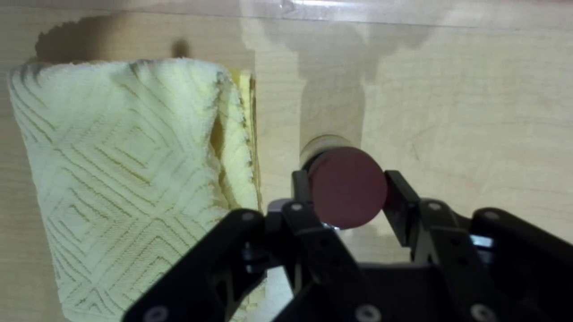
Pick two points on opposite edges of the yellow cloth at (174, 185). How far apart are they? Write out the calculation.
Real size ≈ 15.5 cm
Edges: (37, 194), (256, 180)
Size in the image = √((256 - 37)² + (194 - 180)²) = 219 px
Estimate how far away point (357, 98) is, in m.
0.246
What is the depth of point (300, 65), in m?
0.242
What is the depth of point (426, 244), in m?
0.107
